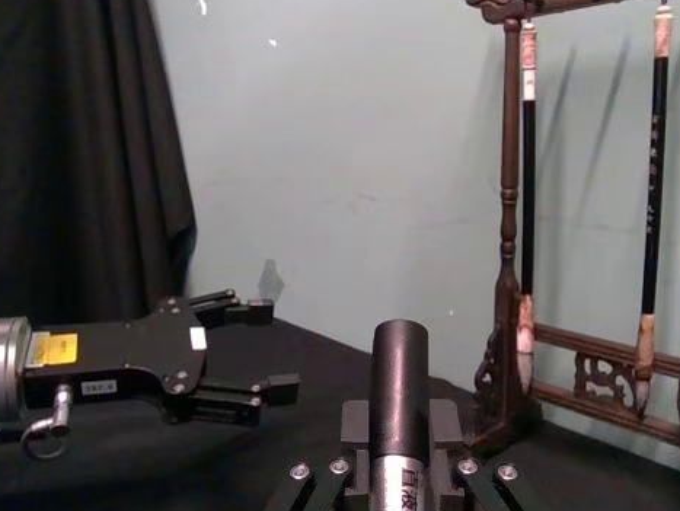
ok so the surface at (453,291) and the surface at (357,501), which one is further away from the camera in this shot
Between the surface at (453,291) and the surface at (357,501), the object deeper in the scene is the surface at (453,291).
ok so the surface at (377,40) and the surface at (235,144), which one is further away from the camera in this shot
Between the surface at (377,40) and the surface at (235,144), the object deeper in the scene is the surface at (235,144).
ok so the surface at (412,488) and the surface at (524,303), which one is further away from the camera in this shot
Between the surface at (412,488) and the surface at (524,303), the object deeper in the scene is the surface at (524,303).
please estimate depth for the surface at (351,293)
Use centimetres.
Looking through the camera, the surface at (351,293) is about 68.6 cm away.
